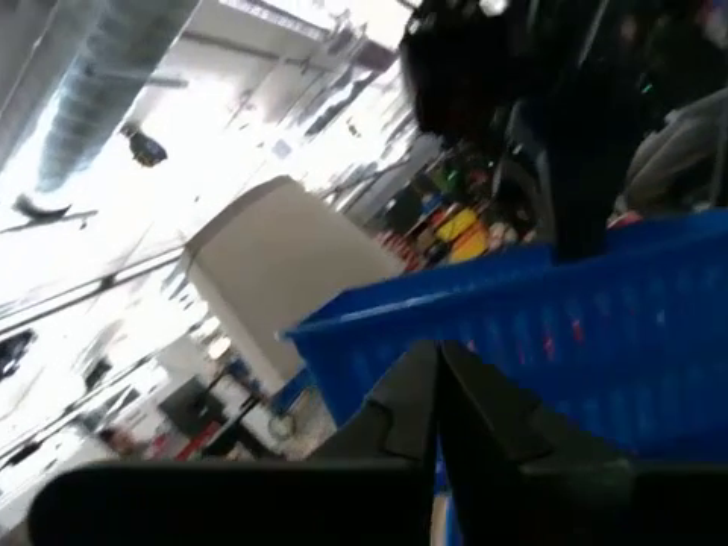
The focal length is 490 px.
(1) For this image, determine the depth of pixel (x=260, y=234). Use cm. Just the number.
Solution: 60.5
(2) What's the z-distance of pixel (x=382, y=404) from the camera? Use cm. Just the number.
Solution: 7.1
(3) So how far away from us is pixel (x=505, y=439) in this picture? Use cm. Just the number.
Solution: 6.0
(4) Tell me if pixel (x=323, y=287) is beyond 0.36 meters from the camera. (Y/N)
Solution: Y
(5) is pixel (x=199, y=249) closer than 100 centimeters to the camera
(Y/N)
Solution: Y
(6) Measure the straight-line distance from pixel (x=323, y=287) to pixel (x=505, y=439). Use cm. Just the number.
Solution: 53.9
